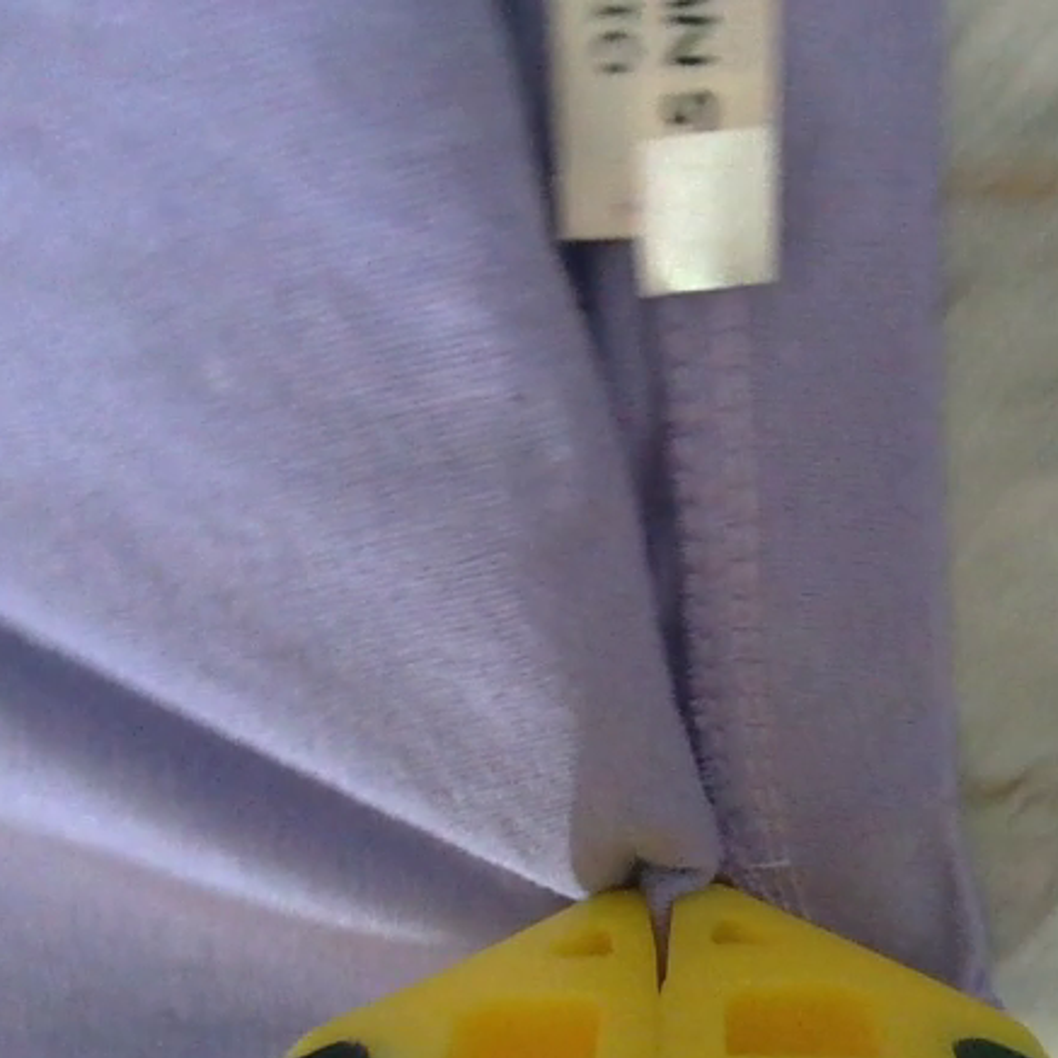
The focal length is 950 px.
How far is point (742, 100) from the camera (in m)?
0.068
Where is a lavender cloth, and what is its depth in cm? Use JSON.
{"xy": [369, 587], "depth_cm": 8.3}
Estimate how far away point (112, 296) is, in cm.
8.3
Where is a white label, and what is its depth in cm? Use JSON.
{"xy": [708, 156], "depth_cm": 6.9}
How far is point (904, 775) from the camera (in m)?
0.083
